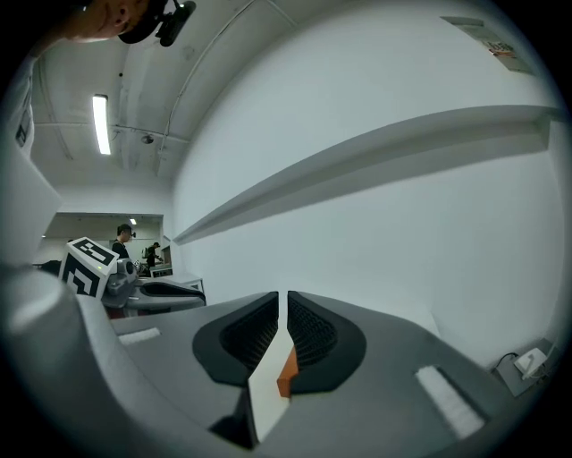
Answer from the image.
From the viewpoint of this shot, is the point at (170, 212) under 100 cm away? No.
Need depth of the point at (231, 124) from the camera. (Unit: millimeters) 927
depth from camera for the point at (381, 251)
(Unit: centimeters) 48.4
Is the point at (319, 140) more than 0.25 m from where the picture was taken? Yes.
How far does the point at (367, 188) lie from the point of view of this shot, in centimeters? 51.4
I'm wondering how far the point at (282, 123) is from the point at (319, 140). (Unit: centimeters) 26.7
